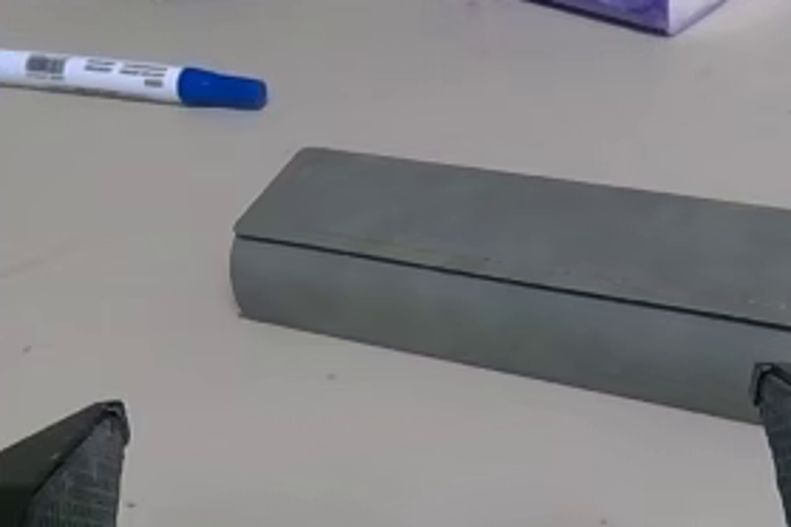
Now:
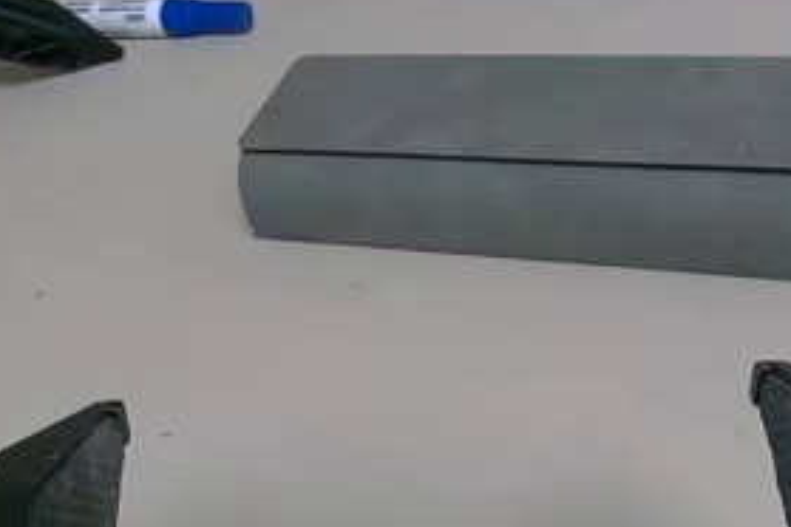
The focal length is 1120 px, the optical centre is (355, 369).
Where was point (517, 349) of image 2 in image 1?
[475, 460]
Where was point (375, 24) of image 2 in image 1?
[382, 116]
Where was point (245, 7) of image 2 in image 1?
[260, 84]
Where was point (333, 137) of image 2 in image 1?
[323, 233]
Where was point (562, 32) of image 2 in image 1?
[559, 147]
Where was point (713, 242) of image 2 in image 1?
[672, 377]
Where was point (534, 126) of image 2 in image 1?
[515, 246]
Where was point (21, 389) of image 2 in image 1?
out of view
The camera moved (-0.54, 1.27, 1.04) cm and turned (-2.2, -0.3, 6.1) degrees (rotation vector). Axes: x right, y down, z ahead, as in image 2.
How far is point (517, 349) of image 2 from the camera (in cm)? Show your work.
Same point in image 1: (475, 460)
Lens distortion: small
Without the rotation = (475, 460) rotated by (2.2, 0.3, -6.1) degrees = (487, 403)
Shift in y = 403 - 349 = 54 px
Pixels from centre = 403 - 369 = 34 px
Depth = (focal length * move down - pixels from centre * move ahead) / shift = (1120 * 1.27 - 34 * 1.04) / 54 = (1422.4 - 35.36) / 54 = 1387.04 / 54 = 25.7 cm
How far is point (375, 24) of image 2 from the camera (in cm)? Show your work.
Same point in image 1: (382, 116)
Lens distortion: small
Without the rotation = (382, 116) rotated by (2.2, 0.3, -6.1) degrees = (359, 69)
Shift in y = 69 - 24 = 45 px
Pixels from centre = 69 - 369 = -300 px
Depth = (focal length * move down - pixels from centre * move ahead) / shift = (1120 * 1.27 - (-300) * 1.04) / 45 = (1422.4 - (-312)) / 45 = 1734.4 / 45 = 38.5 cm
